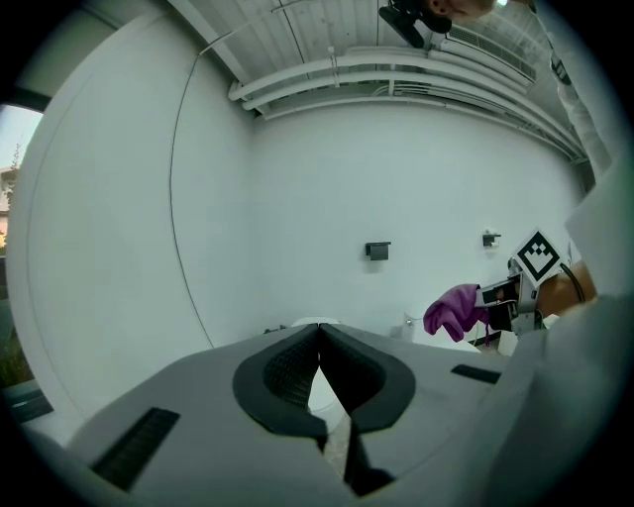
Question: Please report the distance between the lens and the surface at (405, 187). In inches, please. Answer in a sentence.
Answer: In camera coordinates, the surface at (405, 187) has a depth of 43.9 inches.

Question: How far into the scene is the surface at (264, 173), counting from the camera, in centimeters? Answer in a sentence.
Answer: Along the camera's viewing axis, the surface at (264, 173) is 135.6 centimeters out.

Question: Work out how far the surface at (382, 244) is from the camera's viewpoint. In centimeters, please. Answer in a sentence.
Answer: The distance from the camera to the surface at (382, 244) is 107.2 centimeters.

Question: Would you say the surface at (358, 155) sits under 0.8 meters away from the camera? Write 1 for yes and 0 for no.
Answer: 0

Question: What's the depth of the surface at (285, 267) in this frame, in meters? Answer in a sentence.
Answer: The distance between the lens and the surface at (285, 267) is 1.327 meters.

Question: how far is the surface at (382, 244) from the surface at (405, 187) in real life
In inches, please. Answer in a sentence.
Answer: The real-world distance between the surface at (405, 187) and the surface at (382, 244) is approximately 21.9 inches.

